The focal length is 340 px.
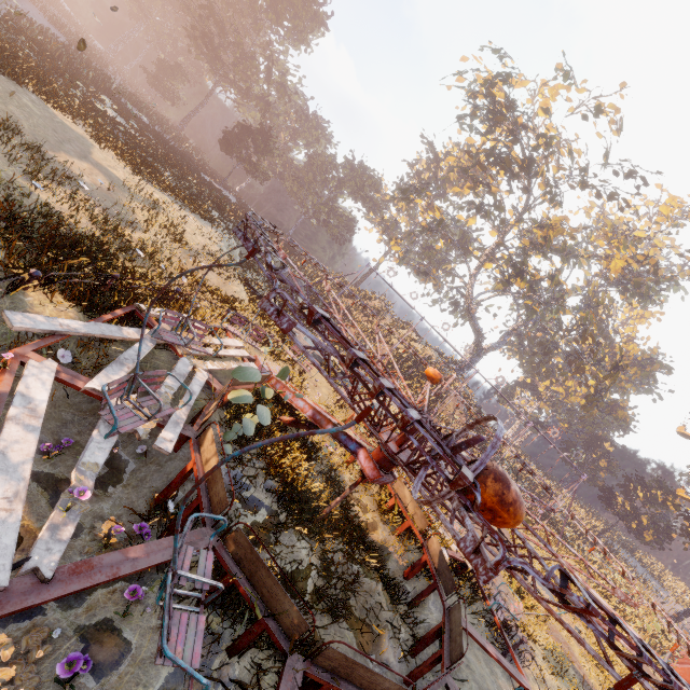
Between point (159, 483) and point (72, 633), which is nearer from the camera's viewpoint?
point (72, 633)

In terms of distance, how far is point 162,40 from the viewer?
189ft

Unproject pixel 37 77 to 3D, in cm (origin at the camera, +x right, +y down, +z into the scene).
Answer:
(-1362, -1185, 1527)

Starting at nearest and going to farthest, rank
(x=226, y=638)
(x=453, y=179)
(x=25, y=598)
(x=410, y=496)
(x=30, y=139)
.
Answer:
(x=25, y=598) → (x=226, y=638) → (x=410, y=496) → (x=30, y=139) → (x=453, y=179)

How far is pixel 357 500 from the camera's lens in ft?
32.0

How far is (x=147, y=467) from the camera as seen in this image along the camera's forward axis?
604 cm

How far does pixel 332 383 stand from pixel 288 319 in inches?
54.0

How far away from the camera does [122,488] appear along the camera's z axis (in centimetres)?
560

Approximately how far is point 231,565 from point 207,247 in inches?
594

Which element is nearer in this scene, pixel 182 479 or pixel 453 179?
pixel 182 479

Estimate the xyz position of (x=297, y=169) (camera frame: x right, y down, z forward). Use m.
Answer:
(-8.40, -30.66, 60.38)

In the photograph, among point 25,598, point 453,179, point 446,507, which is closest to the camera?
point 25,598

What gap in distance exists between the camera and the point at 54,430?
5516 mm

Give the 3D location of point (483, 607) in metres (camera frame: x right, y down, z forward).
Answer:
(4.25, 8.06, 10.59)

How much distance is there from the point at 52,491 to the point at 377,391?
5.20 metres

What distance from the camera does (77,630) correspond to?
3.72 m

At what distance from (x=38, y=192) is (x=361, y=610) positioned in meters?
12.6

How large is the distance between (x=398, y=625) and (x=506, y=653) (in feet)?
13.9

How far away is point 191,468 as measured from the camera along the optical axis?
541cm

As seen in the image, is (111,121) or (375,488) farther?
(111,121)

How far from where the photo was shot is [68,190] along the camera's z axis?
10.8m

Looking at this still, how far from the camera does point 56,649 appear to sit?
3.53m

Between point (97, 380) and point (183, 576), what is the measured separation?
135 inches
